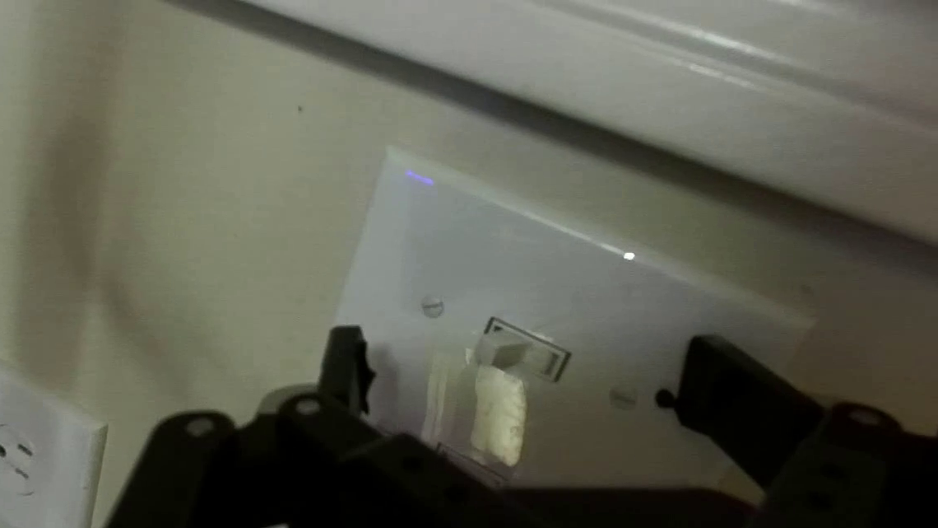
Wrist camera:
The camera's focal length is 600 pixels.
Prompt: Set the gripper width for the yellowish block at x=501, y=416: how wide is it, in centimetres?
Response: approximately 1.6 centimetres

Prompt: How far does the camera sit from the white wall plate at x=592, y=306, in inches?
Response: approximately 6.5 inches

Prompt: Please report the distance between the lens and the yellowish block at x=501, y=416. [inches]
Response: approximately 7.2 inches

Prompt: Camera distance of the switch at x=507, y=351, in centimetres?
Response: approximately 17.8 centimetres

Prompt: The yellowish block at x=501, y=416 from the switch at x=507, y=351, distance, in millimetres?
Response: approximately 21 millimetres

